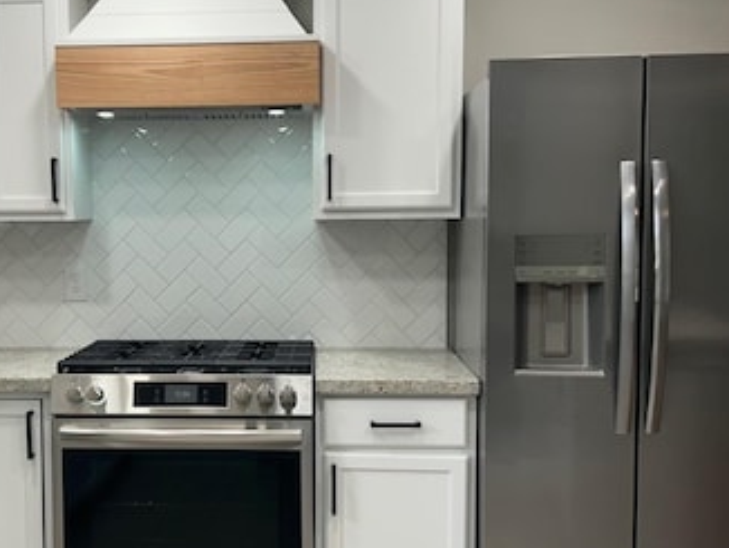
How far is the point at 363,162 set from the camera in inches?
122

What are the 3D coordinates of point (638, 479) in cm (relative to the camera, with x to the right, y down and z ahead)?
(78, 60, 280)

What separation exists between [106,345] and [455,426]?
1250mm

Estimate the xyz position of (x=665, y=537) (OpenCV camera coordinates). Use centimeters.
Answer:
(86, 77, 282)

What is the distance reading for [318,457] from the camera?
2869 millimetres

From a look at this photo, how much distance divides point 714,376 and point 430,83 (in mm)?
1243

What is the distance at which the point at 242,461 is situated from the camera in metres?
2.79

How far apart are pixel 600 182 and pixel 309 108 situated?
96cm

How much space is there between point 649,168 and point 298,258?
1.26 meters

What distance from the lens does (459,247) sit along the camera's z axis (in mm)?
3241

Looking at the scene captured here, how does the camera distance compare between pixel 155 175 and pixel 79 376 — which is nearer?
pixel 79 376

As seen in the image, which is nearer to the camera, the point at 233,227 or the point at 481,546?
the point at 481,546

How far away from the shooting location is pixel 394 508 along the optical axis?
2.90 metres

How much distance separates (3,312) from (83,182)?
61cm

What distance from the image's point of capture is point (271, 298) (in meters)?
3.42

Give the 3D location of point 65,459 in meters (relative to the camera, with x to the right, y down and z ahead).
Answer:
(-0.92, 0.58, 2.76)

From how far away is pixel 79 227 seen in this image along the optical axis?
3.35 metres

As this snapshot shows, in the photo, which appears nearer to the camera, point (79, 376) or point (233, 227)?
point (79, 376)

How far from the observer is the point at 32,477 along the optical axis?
2.81 m

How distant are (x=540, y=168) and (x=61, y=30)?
1.61m

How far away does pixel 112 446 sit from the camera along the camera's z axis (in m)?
2.75
